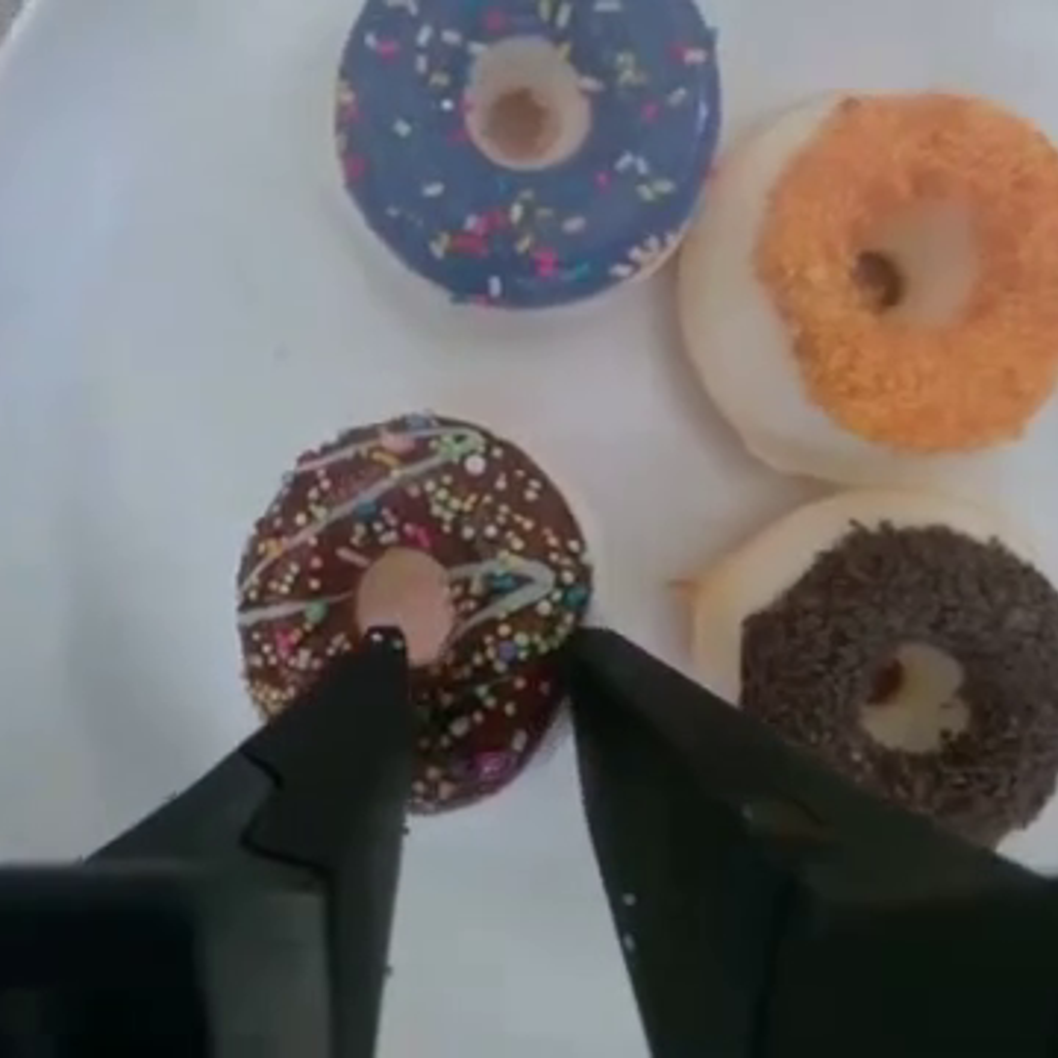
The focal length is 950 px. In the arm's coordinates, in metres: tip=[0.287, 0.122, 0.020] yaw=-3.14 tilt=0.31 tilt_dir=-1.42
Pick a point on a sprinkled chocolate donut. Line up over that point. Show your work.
Sprinkled chocolate donut: at (412, 601)
Where the gripper would land: (500, 691)
Offset right in the image ≈ -0.010 m
Offset up in the image ≈ 0.011 m
Image right, in the arm's axes = (cos(yaw), sin(yaw)) = (cos(-3.14), sin(-3.14)) = (-1.000, -0.002)
Image up, in the arm's axes = (-sin(yaw), cos(yaw)) = (0.002, -1.000)
Move = offset right × image right + offset up × image up = -0.010 × (-1.000, -0.002) + 0.011 × (0.002, -1.000) = (0.010, -0.011) m
Target = tip + move = (0.287, 0.122) + (0.010, -0.011) = (0.297, 0.111) m
Length of the move = √(0.010² + (-0.011)²) = 0.015 m
Lined up before the move (within 0.02 m)? 0.015 < 0.02, so yes
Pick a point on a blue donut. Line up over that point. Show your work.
Blue donut: at (527, 121)
Where the gripper would land: (500, 691)
Offset right in the image ≈ 0.003 m
Offset up in the image ≈ 0.068 m
Image right, in the arm's axes = (cos(yaw), sin(yaw)) = (cos(-3.14), sin(-3.14)) = (-1.000, -0.002)
Image up, in the arm's axes = (-sin(yaw), cos(yaw)) = (0.002, -1.000)
Move = offset right × image right + offset up × image up = 0.003 × (-1.000, -0.002) + 0.068 × (0.002, -1.000) = (-0.003, -0.068) m
Target = tip + move = (0.287, 0.122) + (-0.003, -0.068) = (0.284, 0.054) m
Length of the move = √((-0.003)² + (-0.068)²) = 0.068 m
Lined up before the move (within 0.02 m)? 0.068 ≥ 0.02, so no
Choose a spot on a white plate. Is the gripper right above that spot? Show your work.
White plate: at (63, 442)
Where the gripper would land: (500, 691)
Offset right in the image ≈ -0.058 m
Offset up in the image ≈ 0.029 m
Image right, in the arm's axes = (cos(yaw), sin(yaw)) = (cos(-3.14), sin(-3.14)) = (-1.000, -0.002)
Image up, in the arm's axes = (-sin(yaw), cos(yaw)) = (0.002, -1.000)
Move = offset right × image right + offset up × image up = -0.058 × (-1.000, -0.002) + 0.029 × (0.002, -1.000) = (0.058, -0.029) m
Target = tip + move = (0.287, 0.122) + (0.058, -0.029) = (0.345, 0.093) m
Length of the move = √(0.058² + (-0.029)²) = 0.065 m
Lined up (within 0.02 m)? 0.065 ≥ 0.02, so no
